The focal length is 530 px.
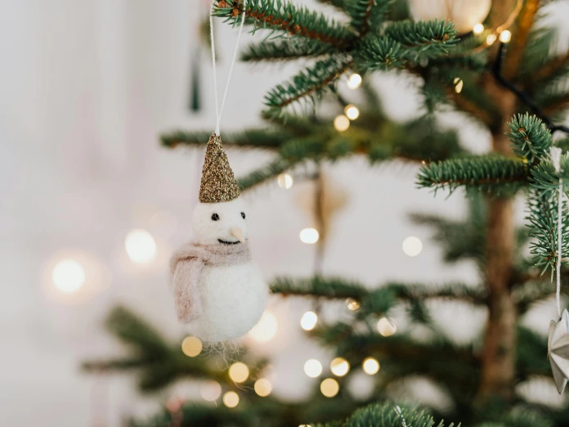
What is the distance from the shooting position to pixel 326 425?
0.40 meters

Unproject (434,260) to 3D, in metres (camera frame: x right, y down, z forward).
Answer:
(0.40, 0.13, 1.41)

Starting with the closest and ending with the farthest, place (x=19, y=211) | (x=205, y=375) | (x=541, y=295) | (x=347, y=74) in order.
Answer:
(x=347, y=74)
(x=541, y=295)
(x=205, y=375)
(x=19, y=211)

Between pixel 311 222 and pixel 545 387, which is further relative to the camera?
pixel 545 387

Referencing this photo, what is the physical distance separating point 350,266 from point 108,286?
683 mm

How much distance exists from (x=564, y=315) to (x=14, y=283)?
4.19ft

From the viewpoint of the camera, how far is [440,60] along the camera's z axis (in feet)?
1.72

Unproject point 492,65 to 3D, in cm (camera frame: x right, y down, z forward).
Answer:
(21, -15, 53)

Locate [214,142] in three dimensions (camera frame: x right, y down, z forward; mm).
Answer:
(-56, -57, 421)

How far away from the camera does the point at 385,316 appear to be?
0.54 meters

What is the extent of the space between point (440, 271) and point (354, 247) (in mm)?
234

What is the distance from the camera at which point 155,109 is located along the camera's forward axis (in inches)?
59.0

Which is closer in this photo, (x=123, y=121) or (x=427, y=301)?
(x=427, y=301)

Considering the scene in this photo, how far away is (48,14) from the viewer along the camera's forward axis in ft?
4.31

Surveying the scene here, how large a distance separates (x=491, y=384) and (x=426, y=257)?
2.62ft

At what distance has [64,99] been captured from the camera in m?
1.36

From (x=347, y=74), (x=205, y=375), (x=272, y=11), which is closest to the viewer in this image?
(x=272, y=11)

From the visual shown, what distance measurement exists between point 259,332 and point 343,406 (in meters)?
0.43

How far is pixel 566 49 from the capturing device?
0.64 m

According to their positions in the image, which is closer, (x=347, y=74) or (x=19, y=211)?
(x=347, y=74)

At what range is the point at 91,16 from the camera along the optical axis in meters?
1.40

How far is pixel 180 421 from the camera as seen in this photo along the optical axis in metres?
0.76

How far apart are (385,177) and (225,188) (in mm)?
1054
